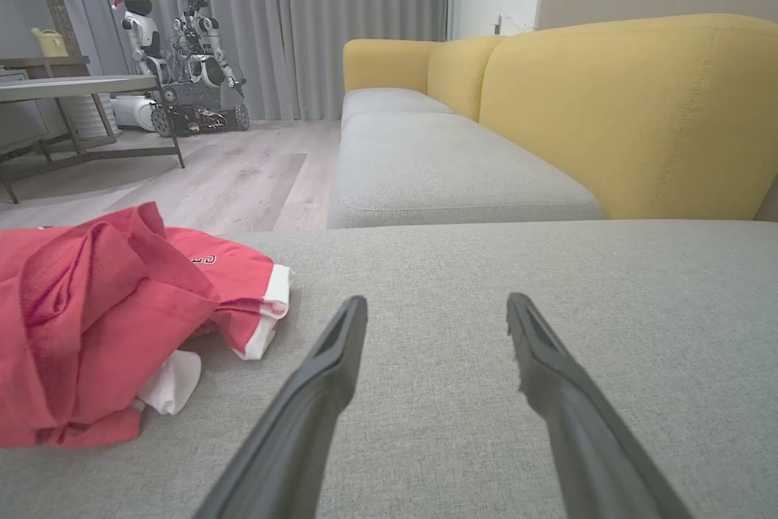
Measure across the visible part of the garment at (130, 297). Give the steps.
Real size ≈ 13.8 cm
Edges: (130, 208), (130, 438)
Size in the image = 438 − 208 = 230 px
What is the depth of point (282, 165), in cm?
202.5
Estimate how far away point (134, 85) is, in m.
1.597
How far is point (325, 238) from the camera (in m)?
0.443
